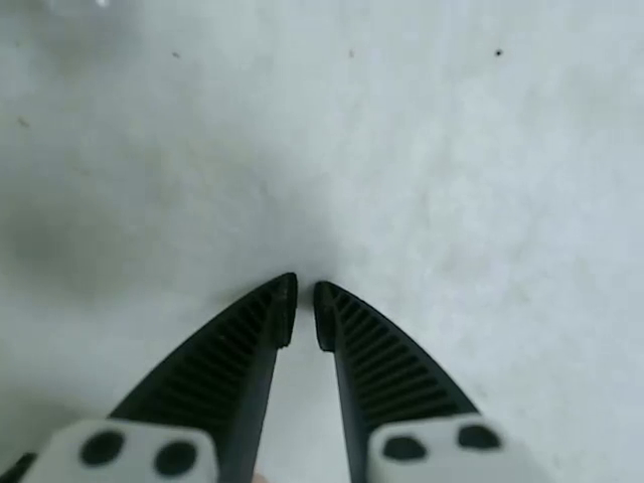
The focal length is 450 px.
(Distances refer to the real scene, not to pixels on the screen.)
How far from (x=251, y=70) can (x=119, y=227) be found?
60 mm

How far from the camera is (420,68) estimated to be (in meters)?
0.127

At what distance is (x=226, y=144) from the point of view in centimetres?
12.9

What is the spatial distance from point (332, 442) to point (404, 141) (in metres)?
0.112

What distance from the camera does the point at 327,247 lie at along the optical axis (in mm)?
143

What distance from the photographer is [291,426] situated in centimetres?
16.5

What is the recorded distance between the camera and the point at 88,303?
14.2cm

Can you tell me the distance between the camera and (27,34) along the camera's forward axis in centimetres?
11.5

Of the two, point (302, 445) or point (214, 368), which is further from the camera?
point (302, 445)

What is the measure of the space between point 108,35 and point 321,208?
7.3cm

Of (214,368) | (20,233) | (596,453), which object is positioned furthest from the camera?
(596,453)

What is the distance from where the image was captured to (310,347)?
154mm

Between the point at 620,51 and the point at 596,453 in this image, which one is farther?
the point at 596,453

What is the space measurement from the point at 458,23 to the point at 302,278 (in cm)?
8.6

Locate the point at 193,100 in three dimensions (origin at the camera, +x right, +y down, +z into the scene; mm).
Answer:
(-38, -39, 125)

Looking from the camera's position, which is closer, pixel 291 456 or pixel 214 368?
pixel 214 368

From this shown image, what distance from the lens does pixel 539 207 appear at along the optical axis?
0.145 meters

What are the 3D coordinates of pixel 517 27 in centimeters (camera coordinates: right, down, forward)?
(5.1, -5.9, 12.6)

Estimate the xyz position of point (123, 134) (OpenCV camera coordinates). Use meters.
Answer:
(-0.058, -0.030, 0.127)

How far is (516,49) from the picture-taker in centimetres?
12.8

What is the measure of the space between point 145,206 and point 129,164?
1.3cm

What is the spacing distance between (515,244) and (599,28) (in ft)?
0.216

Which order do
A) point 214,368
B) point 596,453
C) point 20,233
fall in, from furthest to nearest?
point 596,453 → point 20,233 → point 214,368
